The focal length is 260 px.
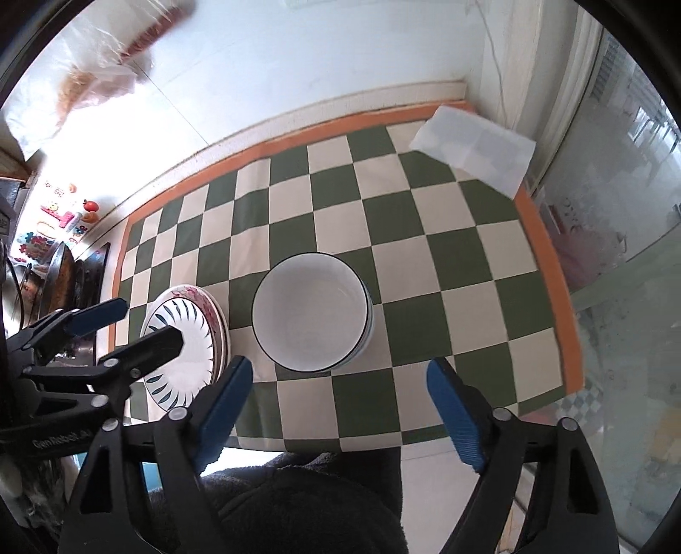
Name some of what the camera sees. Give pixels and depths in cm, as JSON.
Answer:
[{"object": "dark fleece sleeve", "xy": [298, 503], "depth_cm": 22.0}]

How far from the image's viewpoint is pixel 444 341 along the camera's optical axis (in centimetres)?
28.2

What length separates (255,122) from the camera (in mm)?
420

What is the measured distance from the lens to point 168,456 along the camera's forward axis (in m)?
0.053

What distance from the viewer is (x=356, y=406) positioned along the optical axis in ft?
0.936

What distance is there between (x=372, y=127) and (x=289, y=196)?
199mm

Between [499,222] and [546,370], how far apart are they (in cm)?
20.3

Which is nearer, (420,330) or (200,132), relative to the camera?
(420,330)

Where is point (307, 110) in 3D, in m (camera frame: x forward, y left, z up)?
(0.406, 0.059, 0.342)

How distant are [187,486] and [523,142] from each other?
526 mm

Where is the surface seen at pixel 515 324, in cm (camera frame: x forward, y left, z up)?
(26.4, -21.2, -3.8)

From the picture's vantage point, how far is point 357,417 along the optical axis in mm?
281

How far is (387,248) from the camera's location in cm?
32.9

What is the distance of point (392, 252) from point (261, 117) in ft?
1.211

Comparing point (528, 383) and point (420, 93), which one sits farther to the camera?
point (420, 93)

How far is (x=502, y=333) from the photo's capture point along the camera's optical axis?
0.267 m

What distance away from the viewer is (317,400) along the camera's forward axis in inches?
11.69
